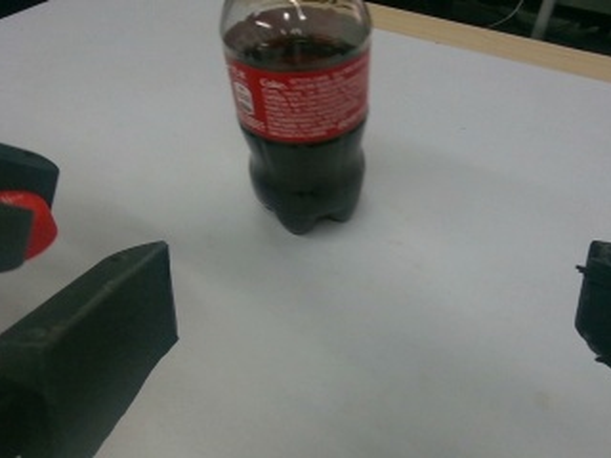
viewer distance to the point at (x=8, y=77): 37.9 centimeters
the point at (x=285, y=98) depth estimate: 16.2 centimeters
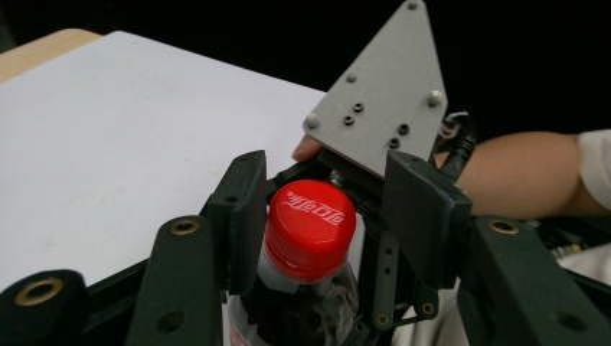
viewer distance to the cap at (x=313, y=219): 11.6 centimeters
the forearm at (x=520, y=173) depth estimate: 31.7 centimeters
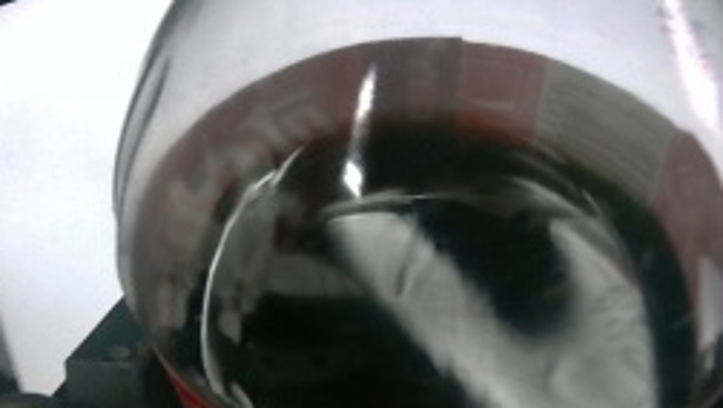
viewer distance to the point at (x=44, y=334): 22.8 centimeters
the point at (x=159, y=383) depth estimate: 7.7 centimeters
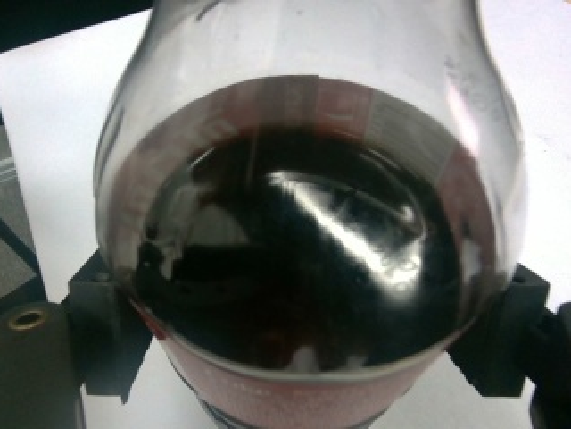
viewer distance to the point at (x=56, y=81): 32.0 centimeters
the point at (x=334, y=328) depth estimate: 6.5 centimeters
